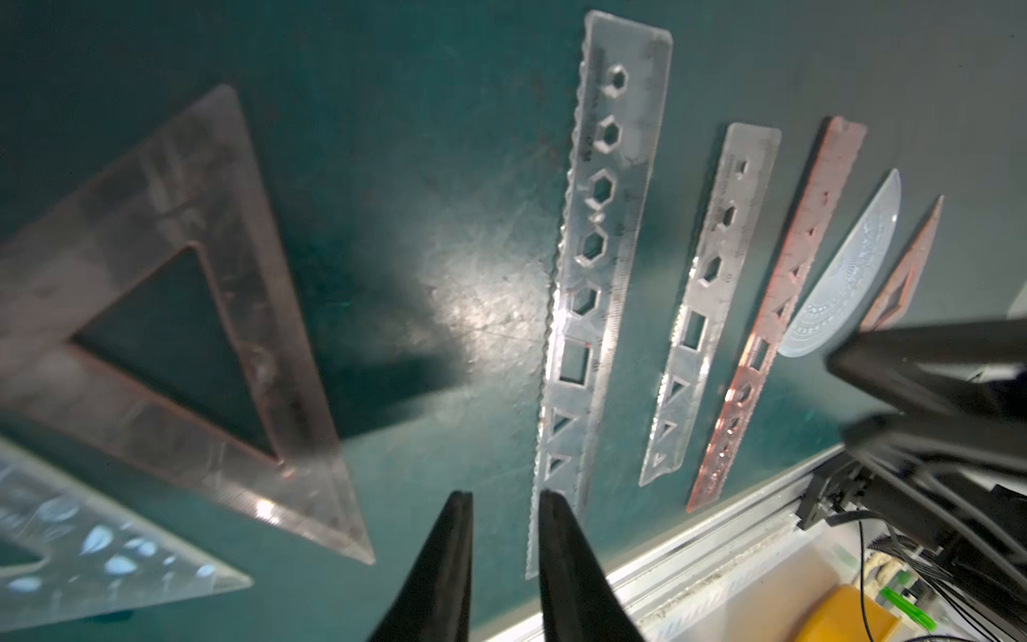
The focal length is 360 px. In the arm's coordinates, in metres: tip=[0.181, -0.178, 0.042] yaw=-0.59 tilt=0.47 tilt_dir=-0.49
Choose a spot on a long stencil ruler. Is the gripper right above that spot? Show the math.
Long stencil ruler: pixel (843, 135)
Where the gripper would land: (464, 430)
Offset right in the image ≈ 0.179 m
Offset up in the image ≈ 0.086 m
Image right, in the arm's axes = (cos(yaw), sin(yaw)) = (cos(-0.59), sin(-0.59)) = (0.831, -0.556)
Image up, in the arm's axes = (-sin(yaw), cos(yaw)) = (0.556, 0.831)
Move = offset right × image right + offset up × image up = 0.179 × (0.831, -0.556) + 0.086 × (0.556, 0.831) = (0.197, -0.028) m
New position = tip + move = (0.181, -0.178) + (0.197, -0.028) = (0.378, -0.206) m
Distance to move = √(0.197² + (-0.028)²) = 0.199 m
Lined up (within 0.02 m)? 0.199 ≥ 0.02, so no
